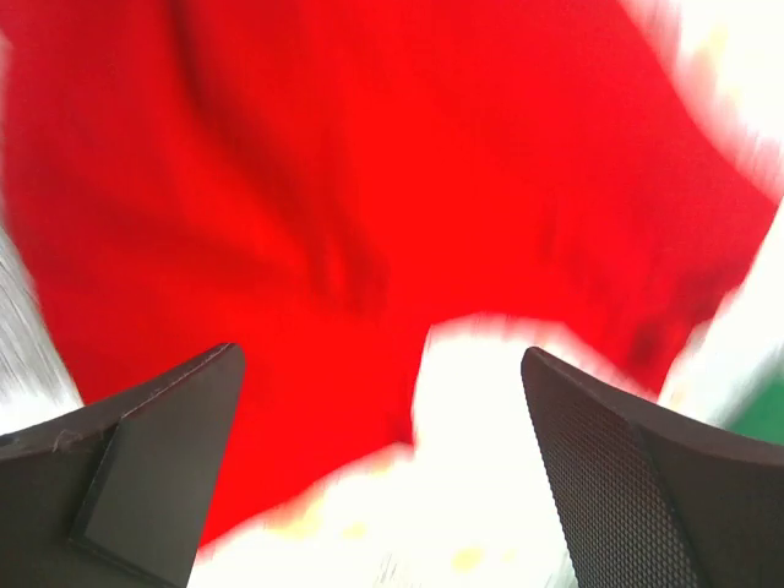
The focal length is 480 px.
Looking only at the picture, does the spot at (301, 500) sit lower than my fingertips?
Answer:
Yes.
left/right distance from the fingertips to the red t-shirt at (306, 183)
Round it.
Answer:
Left 4 cm.
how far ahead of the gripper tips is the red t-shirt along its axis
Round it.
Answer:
About 11 cm.
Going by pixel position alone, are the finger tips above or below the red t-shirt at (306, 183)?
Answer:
Below.
